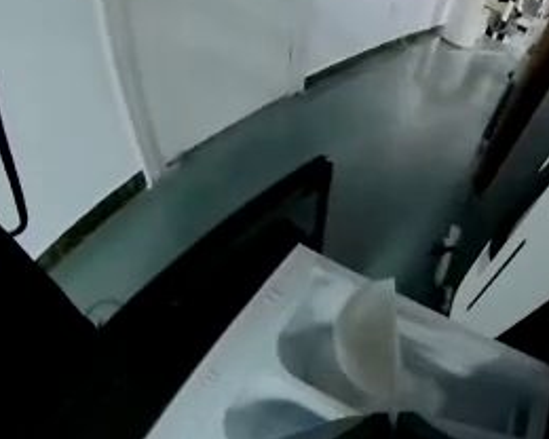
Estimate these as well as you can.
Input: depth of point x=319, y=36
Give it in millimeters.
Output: I'd say 1905 millimeters.
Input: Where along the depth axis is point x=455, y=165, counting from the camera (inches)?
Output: That's 56.5 inches.
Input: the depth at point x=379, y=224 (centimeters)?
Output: It's 119.2 centimeters away.
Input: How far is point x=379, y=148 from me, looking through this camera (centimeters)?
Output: It's roughly 153.9 centimeters from the lens.
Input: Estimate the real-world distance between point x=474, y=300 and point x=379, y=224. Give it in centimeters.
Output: Roughly 64.2 centimeters in a straight line.
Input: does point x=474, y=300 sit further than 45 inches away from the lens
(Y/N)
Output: N
